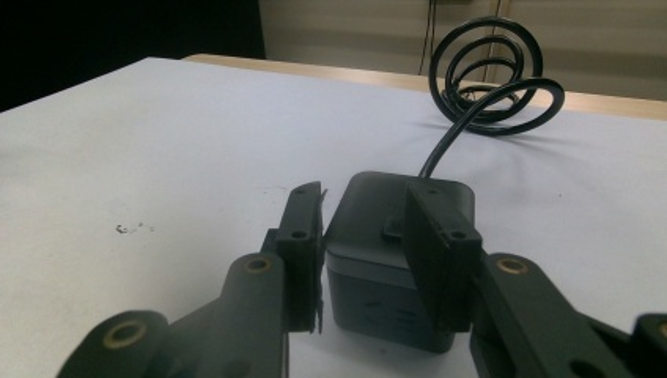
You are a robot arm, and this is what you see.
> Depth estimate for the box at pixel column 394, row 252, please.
Roughly 133 mm.
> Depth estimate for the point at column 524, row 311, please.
Roughly 57 mm.
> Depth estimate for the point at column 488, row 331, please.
Roughly 68 mm.
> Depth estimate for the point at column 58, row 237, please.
Roughly 243 mm.
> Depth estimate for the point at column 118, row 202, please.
Roughly 269 mm.
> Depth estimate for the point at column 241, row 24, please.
Roughly 1210 mm.
